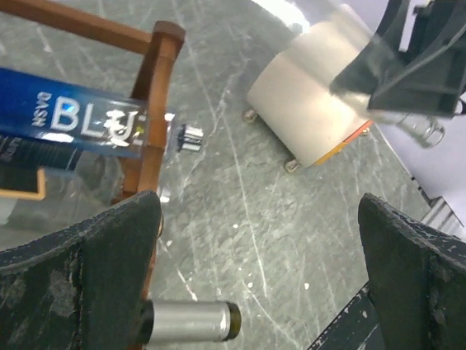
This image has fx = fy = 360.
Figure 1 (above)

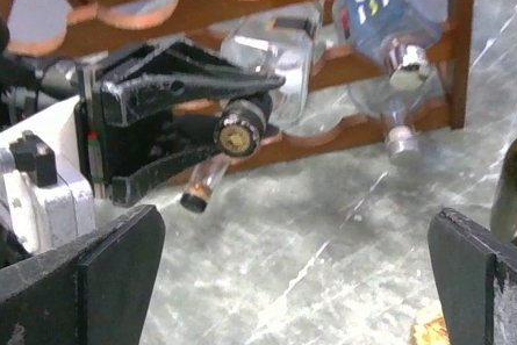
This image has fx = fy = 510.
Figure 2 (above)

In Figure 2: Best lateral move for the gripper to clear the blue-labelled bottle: left.
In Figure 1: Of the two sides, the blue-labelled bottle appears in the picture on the left.
